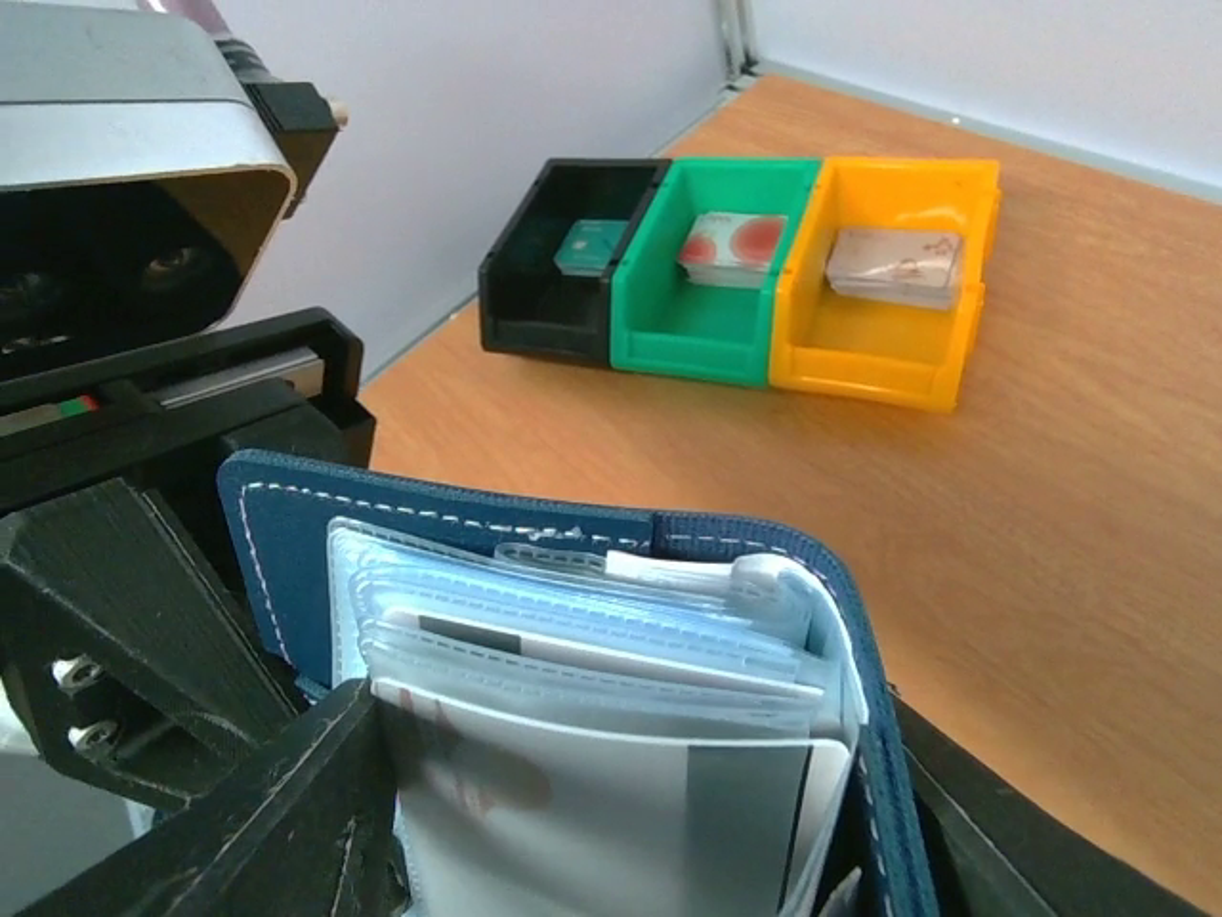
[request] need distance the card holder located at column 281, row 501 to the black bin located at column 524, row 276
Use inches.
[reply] 22.5
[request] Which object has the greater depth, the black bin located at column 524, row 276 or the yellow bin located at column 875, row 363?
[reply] black bin
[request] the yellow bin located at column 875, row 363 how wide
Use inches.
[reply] 4.8
